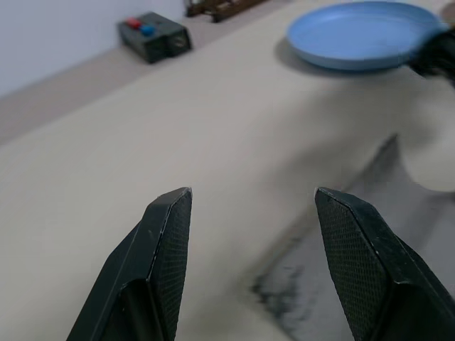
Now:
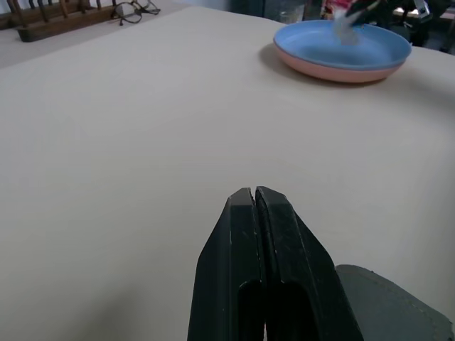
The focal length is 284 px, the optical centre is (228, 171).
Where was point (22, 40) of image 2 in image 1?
[214, 20]
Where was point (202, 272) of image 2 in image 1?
on the gripper
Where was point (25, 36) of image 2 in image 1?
[217, 17]
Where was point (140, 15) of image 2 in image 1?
out of view
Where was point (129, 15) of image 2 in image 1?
out of view
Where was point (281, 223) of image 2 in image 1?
on the gripper
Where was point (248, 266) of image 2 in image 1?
on the gripper
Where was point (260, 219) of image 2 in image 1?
on the gripper
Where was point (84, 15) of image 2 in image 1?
out of view
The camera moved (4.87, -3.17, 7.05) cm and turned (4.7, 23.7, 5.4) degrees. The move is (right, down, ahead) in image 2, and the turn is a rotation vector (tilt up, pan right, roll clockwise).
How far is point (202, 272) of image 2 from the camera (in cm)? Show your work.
Match in image 1: it moves with the camera, so can't triangulate
Estimated depth ≈ 6.4 cm
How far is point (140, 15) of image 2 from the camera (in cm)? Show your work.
Match in image 1: out of view, so can't triangulate
Estimated depth ≈ 56.3 cm
